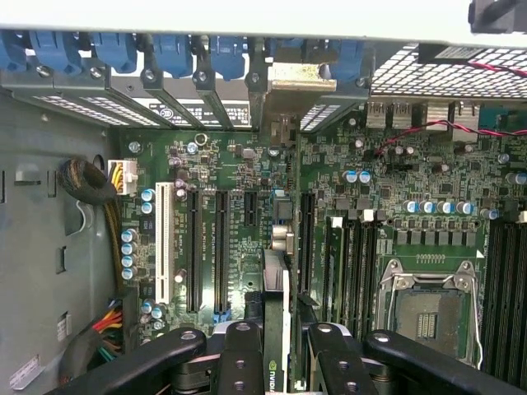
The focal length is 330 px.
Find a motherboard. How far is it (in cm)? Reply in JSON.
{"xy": [380, 225], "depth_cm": 22.7}
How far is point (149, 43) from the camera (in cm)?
12.0
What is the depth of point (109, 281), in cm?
23.2
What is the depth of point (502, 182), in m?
0.239
